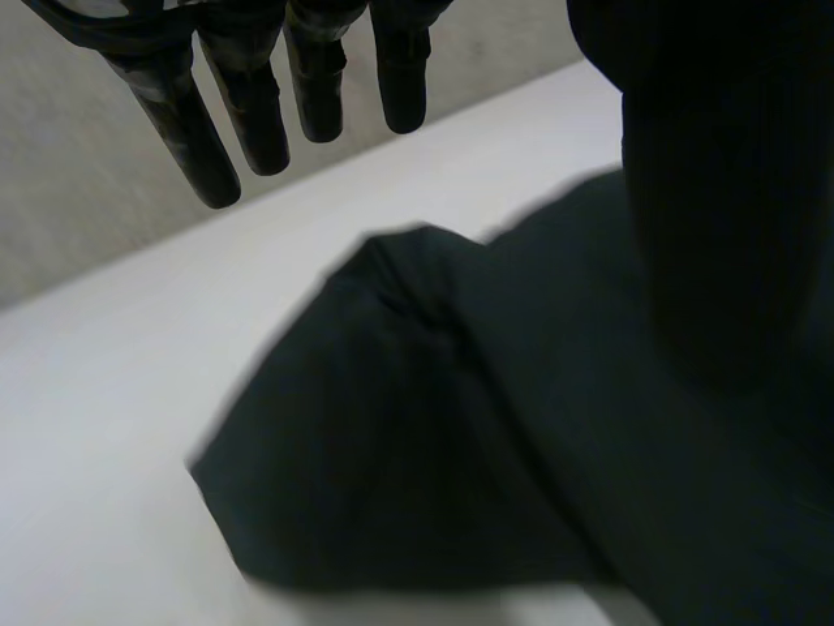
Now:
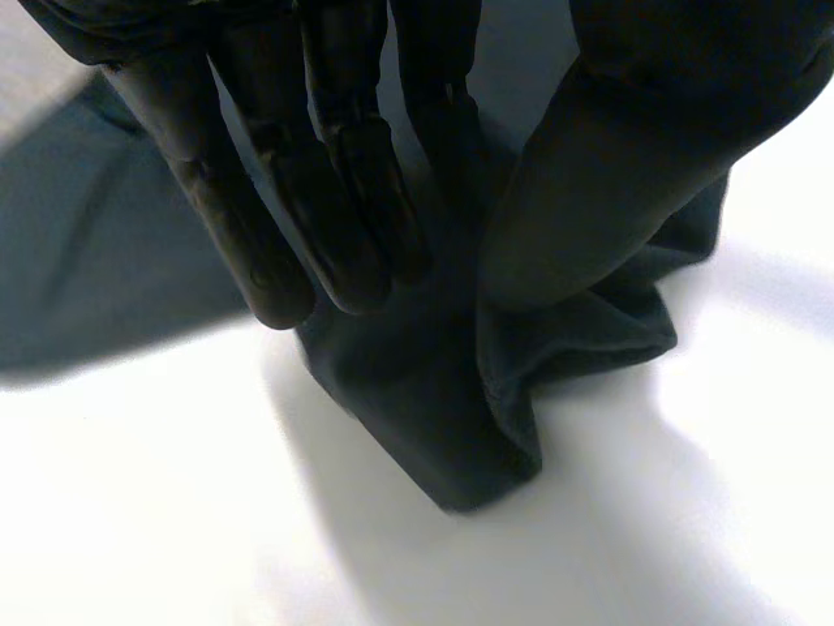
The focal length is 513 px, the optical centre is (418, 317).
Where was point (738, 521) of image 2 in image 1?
out of view
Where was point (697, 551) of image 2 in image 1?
out of view
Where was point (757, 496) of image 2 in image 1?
out of view
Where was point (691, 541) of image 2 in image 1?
out of view
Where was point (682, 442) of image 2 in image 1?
out of view
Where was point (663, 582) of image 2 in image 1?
out of view
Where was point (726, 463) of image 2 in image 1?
out of view
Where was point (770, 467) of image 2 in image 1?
out of view
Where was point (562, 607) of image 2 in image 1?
out of view
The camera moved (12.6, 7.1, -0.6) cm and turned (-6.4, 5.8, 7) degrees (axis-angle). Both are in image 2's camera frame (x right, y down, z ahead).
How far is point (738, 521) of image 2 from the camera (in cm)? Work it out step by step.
Same point in image 1: out of view, so can't triangulate
Depth ≈ 34.3 cm
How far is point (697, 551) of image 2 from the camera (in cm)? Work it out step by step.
Same point in image 1: out of view, so can't triangulate
Depth ≈ 33.9 cm
